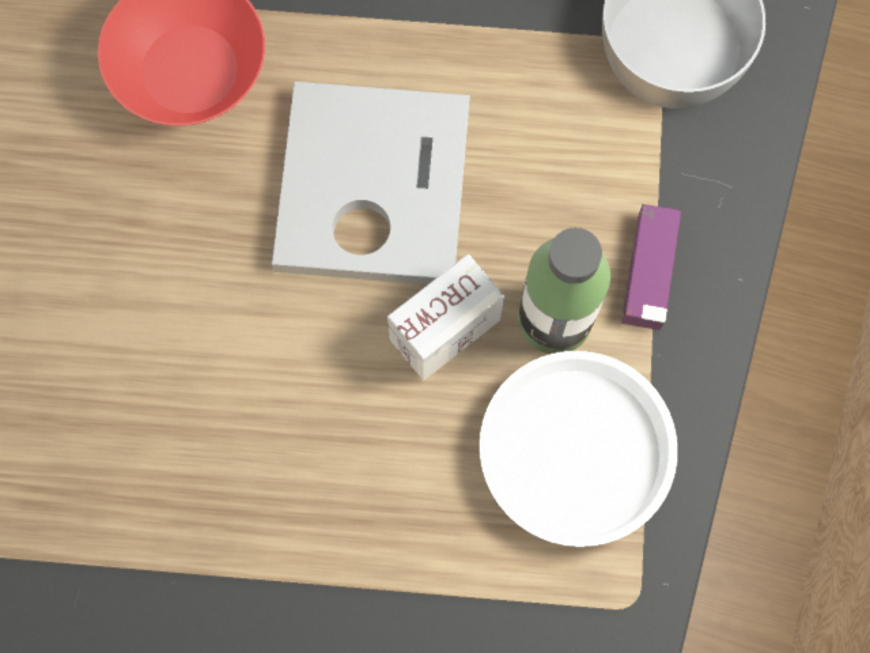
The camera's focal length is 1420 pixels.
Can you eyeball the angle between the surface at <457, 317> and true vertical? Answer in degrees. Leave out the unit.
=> 90
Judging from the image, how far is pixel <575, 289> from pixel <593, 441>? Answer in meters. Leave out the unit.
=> 0.14
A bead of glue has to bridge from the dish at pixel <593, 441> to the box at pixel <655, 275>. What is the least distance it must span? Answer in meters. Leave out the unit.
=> 0.03
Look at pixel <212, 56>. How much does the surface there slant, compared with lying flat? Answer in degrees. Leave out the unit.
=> 0
